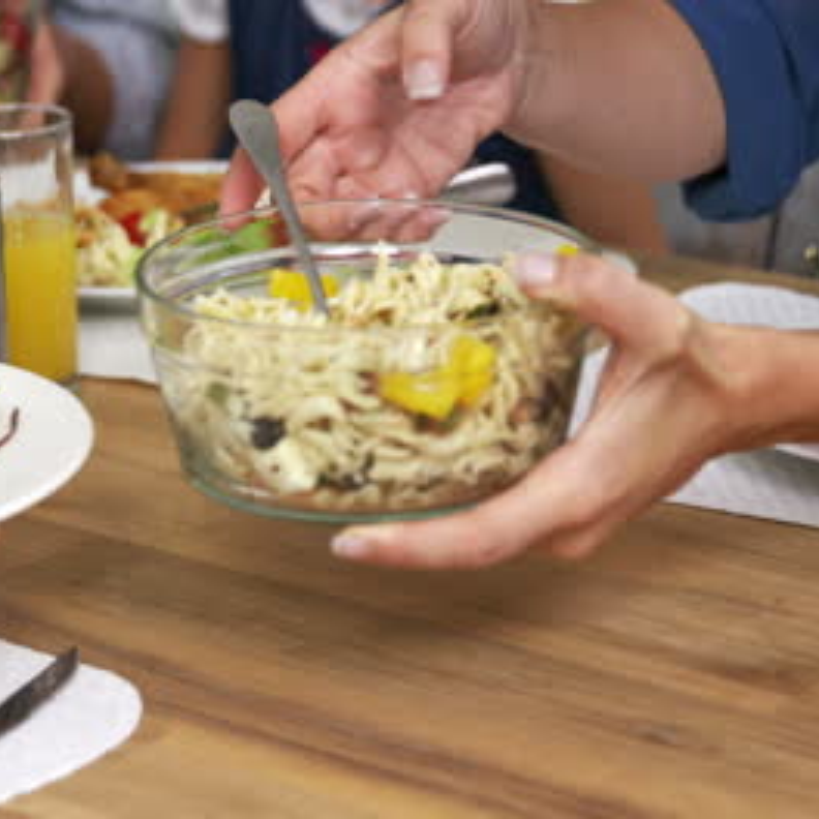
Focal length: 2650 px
Q: Estimate how far from the lens the serving spoon at pixel (277, 184) is. Roughly is fine.
A: 45 inches.
Q: How far does the glass of orange juice at pixel (35, 231) lie from the point of view of this shot? Roughly is fine.
A: 51 inches.
Q: What's the overall length of the glass of orange juice at pixel (35, 231)? Roughly is fine.
A: 5 inches.
Q: At what distance from the camera does the glass bowl of pasta salad at pixel (361, 364) appear? Roughly is fine.
A: 38 inches.
Q: Judging from the image, how far is the serving spoon at pixel (277, 184) from the glass of orange juice at pixel (35, 231)? Roughly is fine.
A: 8 inches.
